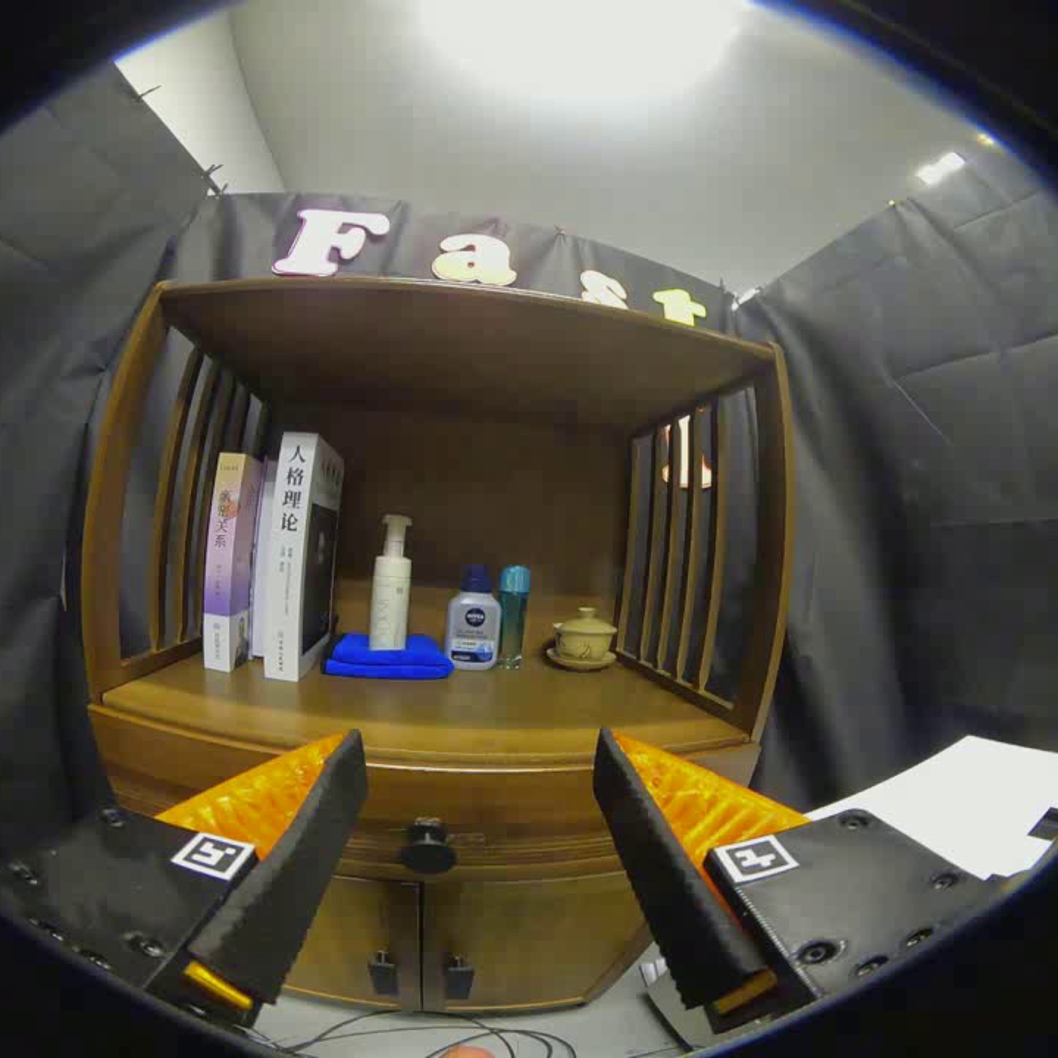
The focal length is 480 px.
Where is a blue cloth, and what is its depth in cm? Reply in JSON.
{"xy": [415, 663], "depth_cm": 47.8}
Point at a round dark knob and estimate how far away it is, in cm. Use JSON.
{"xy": [428, 854], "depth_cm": 25.0}
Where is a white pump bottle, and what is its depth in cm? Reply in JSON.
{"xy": [388, 567], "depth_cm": 53.3}
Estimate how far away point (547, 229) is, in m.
1.34
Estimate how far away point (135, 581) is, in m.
0.72
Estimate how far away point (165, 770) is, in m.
0.26
